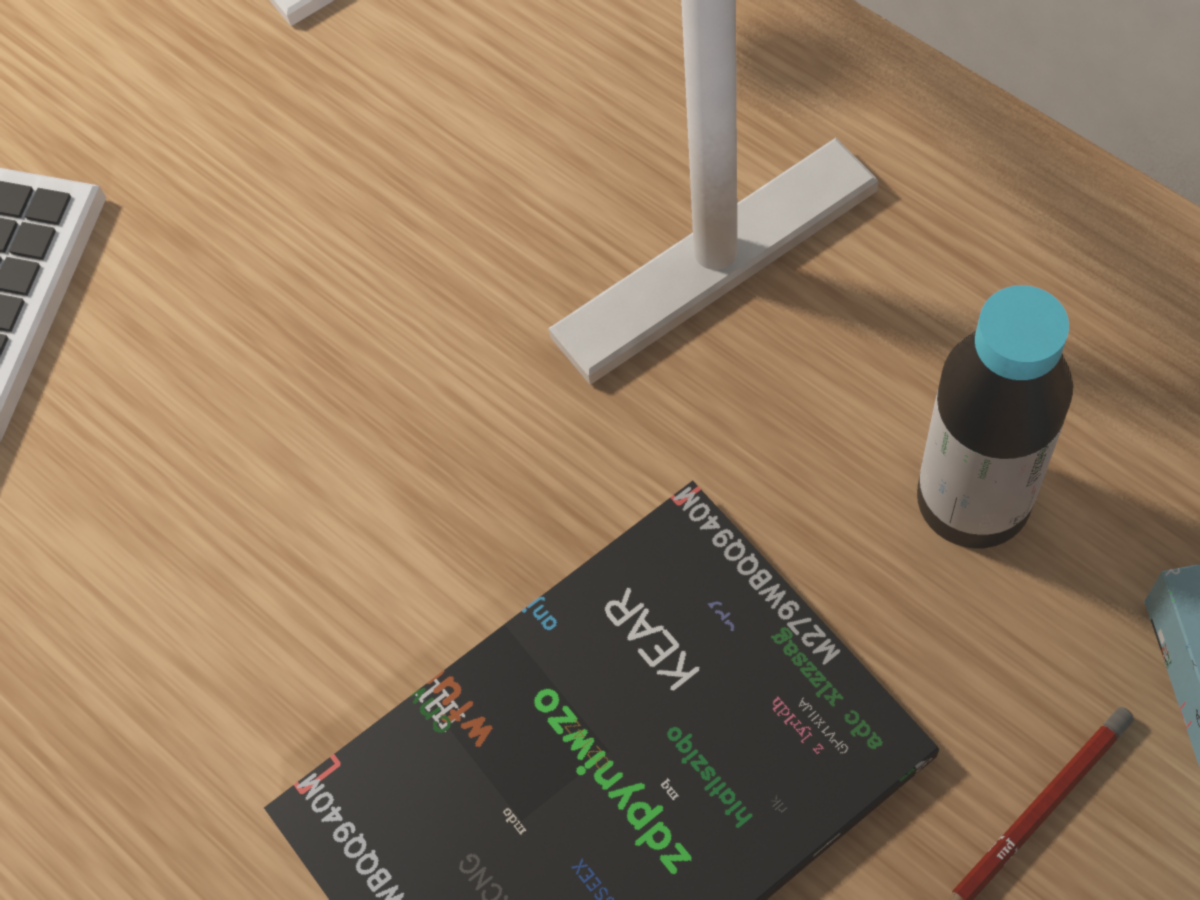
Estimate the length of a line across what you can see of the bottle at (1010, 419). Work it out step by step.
True size: about 4.5 cm
Edges: (936, 398), (1059, 434)
Size in pixels = sqrt((1059 - 936)^2 + (434 - 398)^2) = 128 px
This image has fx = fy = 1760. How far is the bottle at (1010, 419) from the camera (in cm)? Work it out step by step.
Distance = focal length * true size / size in pixels = 1760 * 4.5 / 128 = 61.9 cm
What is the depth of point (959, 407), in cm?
62.9
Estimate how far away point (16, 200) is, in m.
0.807
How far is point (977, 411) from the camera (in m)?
0.623
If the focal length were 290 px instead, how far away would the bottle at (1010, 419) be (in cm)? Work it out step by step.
Distance = focal length * true size / size in pixels = 290 * 4.5 / 128 = 10.2 cm
